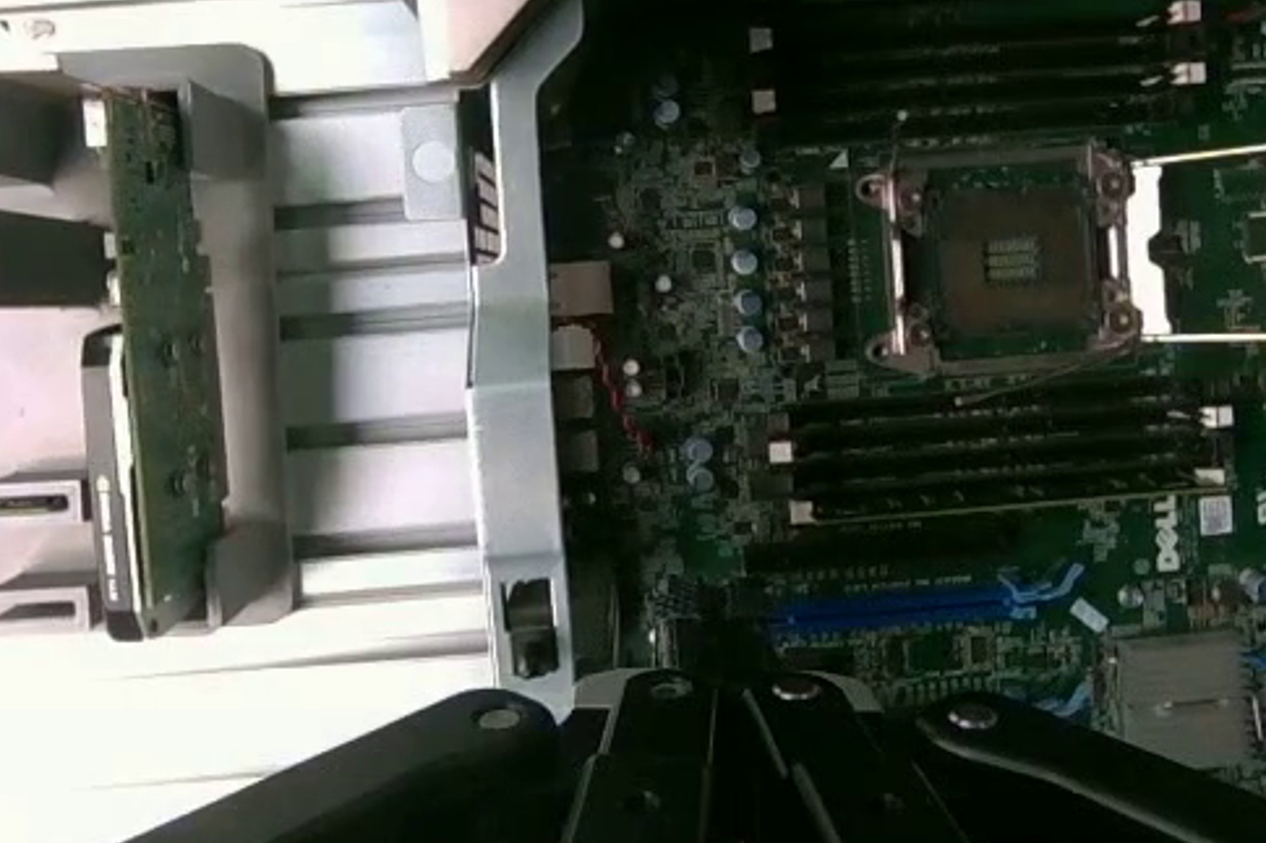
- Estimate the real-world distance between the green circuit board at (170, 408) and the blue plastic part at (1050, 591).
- Approx. 0.292 m
